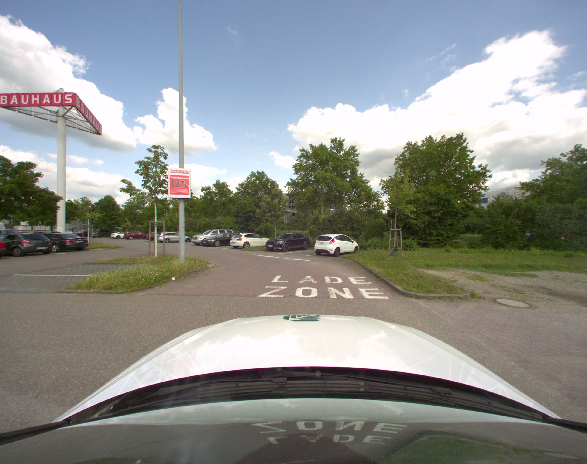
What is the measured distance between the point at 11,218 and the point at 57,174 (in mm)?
24930

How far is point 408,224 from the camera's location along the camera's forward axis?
18.6m

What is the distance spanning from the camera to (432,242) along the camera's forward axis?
18.2 metres

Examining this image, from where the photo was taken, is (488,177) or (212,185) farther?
(212,185)

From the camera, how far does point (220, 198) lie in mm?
53664

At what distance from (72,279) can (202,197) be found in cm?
4718

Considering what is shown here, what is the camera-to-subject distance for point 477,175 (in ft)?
76.2

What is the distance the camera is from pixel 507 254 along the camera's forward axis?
12297 mm

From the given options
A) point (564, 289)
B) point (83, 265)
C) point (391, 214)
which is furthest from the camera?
point (391, 214)

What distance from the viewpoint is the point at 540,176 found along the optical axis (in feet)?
106

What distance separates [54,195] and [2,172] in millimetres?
3048

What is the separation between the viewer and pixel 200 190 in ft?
170

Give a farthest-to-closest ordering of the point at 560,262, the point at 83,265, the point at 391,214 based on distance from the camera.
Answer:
the point at 391,214, the point at 83,265, the point at 560,262

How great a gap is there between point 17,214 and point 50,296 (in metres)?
19.8

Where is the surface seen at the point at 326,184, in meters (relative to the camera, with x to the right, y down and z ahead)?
(5.46, -7.75, 37.39)

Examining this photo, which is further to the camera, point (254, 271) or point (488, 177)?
point (488, 177)

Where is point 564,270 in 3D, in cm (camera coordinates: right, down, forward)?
(1022, 143, 831)

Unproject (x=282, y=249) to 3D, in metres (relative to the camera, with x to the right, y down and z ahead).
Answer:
(-0.89, 1.36, 17.75)

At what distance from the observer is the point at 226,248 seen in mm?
21590

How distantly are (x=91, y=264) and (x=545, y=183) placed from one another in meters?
54.9

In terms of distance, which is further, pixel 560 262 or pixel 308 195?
pixel 308 195

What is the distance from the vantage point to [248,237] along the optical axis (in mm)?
21099

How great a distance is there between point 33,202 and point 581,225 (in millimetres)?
38608
